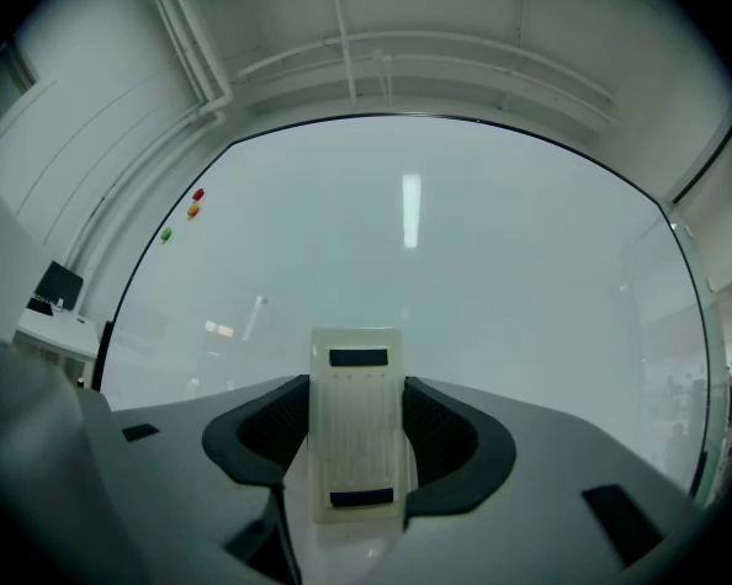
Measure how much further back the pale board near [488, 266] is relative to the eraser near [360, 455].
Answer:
About 6.0 cm.
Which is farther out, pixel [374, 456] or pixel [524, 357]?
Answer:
Pixel [524, 357].
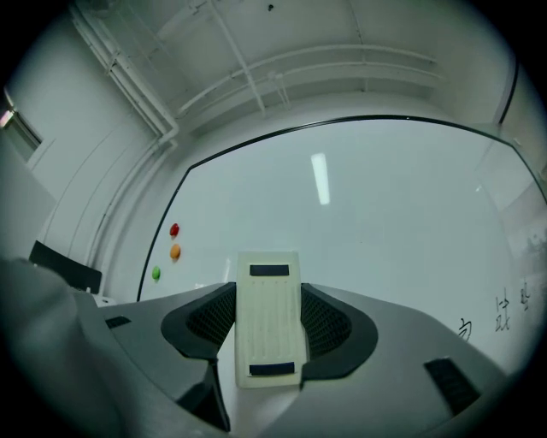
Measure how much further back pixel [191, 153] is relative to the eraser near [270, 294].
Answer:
About 147.9 cm.
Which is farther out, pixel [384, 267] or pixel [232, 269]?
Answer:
Pixel [232, 269].
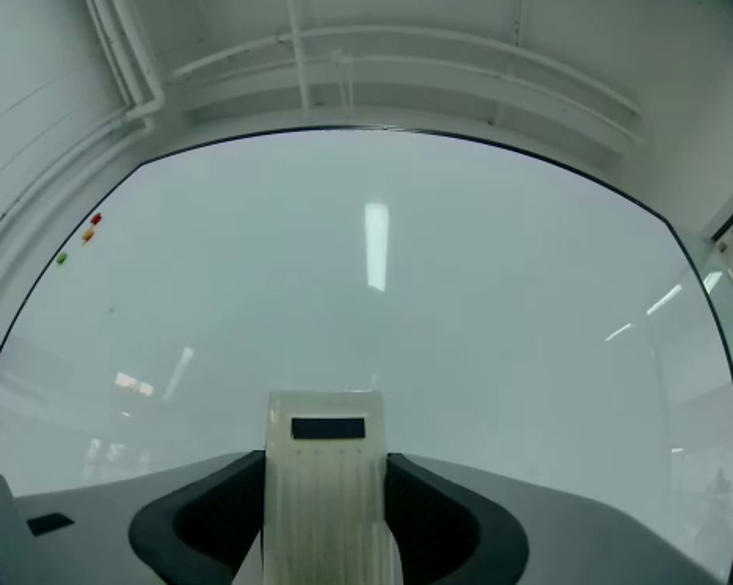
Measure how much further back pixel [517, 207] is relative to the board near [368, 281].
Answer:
About 6.4 cm.
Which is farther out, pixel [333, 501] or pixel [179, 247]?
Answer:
Pixel [179, 247].
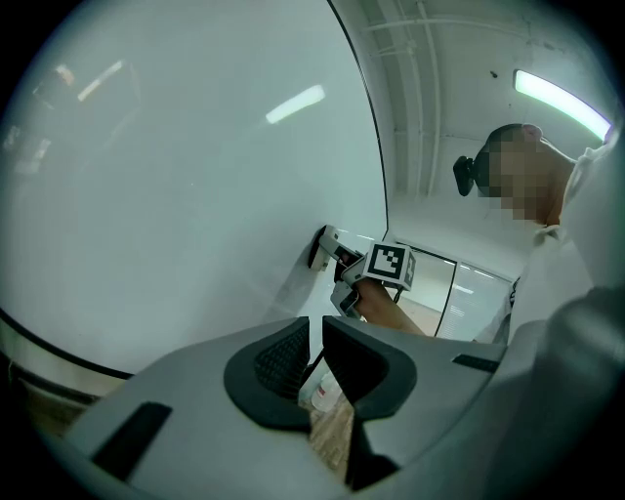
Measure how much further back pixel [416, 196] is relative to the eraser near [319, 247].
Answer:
About 172.7 cm.
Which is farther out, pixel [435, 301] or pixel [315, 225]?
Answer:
Pixel [435, 301].
